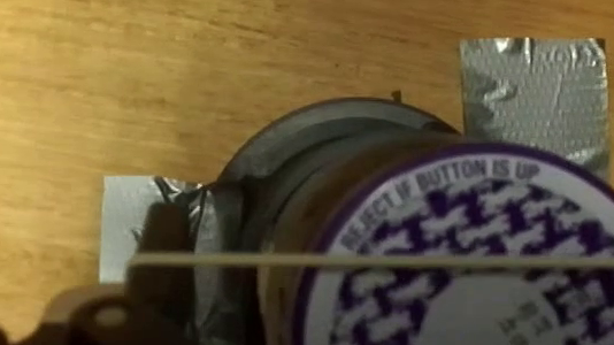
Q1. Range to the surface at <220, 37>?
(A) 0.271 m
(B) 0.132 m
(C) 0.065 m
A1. A

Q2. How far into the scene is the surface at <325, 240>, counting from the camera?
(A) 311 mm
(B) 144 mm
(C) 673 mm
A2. B

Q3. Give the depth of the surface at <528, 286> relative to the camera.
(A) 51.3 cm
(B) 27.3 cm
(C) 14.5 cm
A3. C

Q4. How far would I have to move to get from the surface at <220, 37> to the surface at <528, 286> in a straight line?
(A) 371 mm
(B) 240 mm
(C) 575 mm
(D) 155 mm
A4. D

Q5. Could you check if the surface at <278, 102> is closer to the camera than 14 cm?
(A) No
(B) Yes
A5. A

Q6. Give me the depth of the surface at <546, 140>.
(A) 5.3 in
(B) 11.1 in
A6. B

